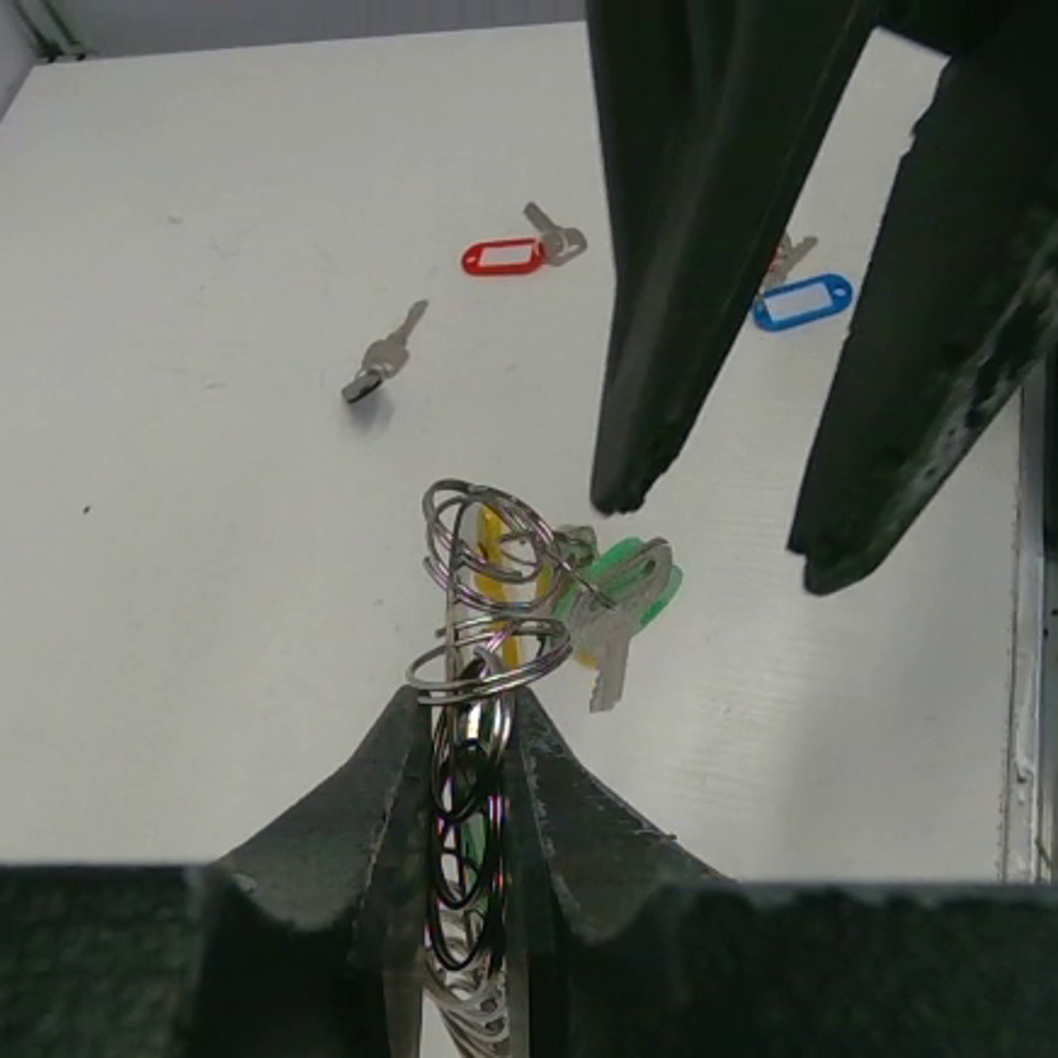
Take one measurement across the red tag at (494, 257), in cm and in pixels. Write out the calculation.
Actual span: about 4.6 cm
Edge pixels: (462, 257), (542, 257)
Span in the image = 542 - 462 = 80 px
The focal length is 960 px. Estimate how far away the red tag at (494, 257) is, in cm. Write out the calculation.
Depth = focal length * actual span / span in the image = 960 * 4.6 / 80 = 55.2 cm
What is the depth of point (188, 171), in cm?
63.9
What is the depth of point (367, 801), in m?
0.097
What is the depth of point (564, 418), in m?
0.477
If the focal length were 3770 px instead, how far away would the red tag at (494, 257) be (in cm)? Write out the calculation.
Depth = focal length * actual span / span in the image = 3770 * 4.6 / 80 = 216.8 cm
